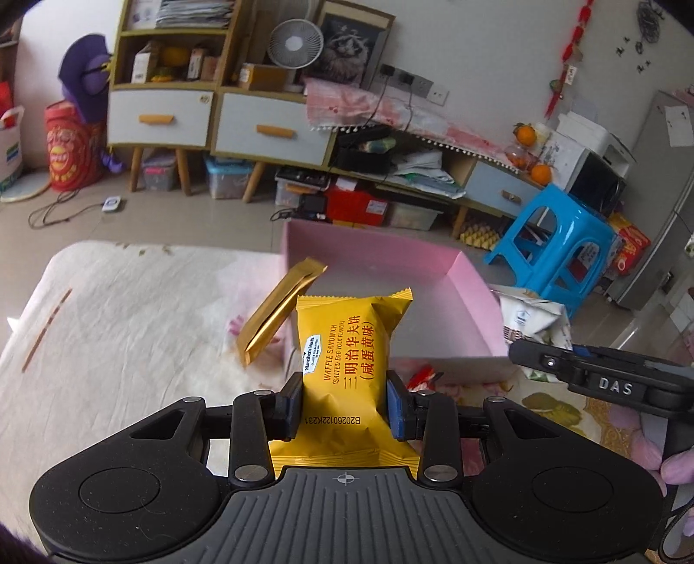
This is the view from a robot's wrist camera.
the depth at point (93,190)? A rough figure will do.
Answer: 89 centimeters
Is distance camera to point (550,163) smaller than 60 centimeters? Answer yes or no.
Answer: no
what depth is point (602,281) at
A rough figure will do.
Answer: 153 centimeters
Distance from point (498,523) to point (581,140)? A rough figure will do.
Answer: 165 centimeters
How far does point (498,523) lie from the point of view of this shot? A rough figure will do.
Answer: 4 centimeters
Say how much deeper point (581,140) sits than point (91,194). A rough figure will do.
Answer: 19 centimeters
